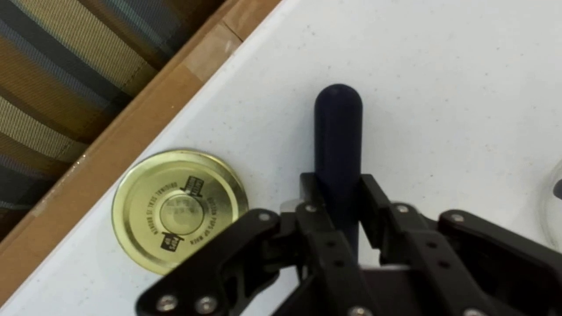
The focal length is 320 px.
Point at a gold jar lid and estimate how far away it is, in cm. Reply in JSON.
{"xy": [180, 200], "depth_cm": 16.3}
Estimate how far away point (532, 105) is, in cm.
19.8
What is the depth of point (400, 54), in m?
0.178
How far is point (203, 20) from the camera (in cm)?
21.8
